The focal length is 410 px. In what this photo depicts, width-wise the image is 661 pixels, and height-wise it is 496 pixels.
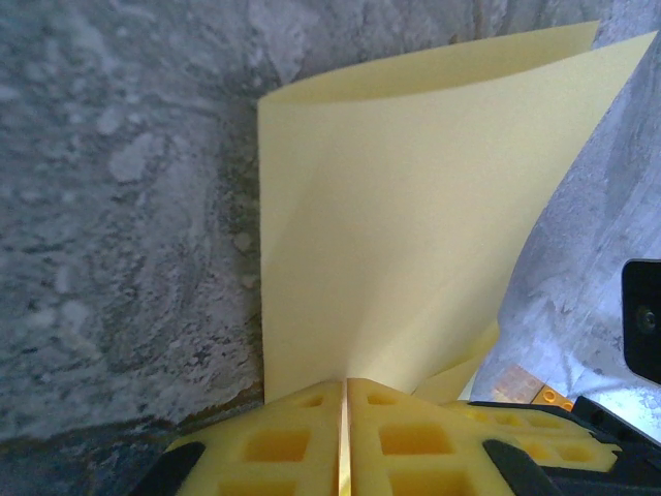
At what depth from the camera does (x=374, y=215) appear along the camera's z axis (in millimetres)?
70

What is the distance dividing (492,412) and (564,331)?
0.179m

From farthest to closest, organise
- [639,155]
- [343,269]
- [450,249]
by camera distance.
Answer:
[639,155], [450,249], [343,269]

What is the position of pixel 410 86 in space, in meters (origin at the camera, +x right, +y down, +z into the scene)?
(0.011, -0.025, 0.061)

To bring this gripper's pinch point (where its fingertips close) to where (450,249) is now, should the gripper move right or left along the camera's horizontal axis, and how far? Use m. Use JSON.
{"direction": "right", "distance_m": 0.026}

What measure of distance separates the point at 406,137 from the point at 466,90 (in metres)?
0.016

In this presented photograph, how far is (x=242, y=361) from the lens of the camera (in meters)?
0.066

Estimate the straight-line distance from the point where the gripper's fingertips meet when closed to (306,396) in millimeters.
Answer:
16

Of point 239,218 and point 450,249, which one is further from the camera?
point 450,249

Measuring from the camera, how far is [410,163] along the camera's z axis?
0.070 metres

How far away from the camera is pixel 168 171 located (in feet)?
0.142

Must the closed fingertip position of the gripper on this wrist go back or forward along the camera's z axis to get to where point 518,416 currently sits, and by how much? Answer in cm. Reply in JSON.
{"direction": "forward", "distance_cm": 4.3}

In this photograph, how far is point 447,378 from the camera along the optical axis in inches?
5.66

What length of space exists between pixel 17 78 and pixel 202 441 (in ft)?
0.179

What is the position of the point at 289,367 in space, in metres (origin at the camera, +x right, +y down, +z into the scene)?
(-0.009, 0.022, 0.076)

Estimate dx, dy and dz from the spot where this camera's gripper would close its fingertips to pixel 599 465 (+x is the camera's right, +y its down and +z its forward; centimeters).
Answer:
(6.9, 2.3, 1.4)

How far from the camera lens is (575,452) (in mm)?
116

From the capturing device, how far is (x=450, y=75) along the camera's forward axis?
0.067m

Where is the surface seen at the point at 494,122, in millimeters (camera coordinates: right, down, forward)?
(32, -25, 81)

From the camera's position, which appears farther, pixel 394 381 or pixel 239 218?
pixel 394 381

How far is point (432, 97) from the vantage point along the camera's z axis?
0.213 ft

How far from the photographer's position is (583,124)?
118 mm

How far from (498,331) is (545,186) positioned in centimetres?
6.6

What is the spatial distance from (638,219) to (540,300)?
14.5 cm

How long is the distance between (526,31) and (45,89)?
0.261ft

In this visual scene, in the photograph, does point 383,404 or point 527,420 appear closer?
point 383,404

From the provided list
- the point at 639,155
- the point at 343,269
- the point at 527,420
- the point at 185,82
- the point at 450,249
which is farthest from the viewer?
the point at 639,155
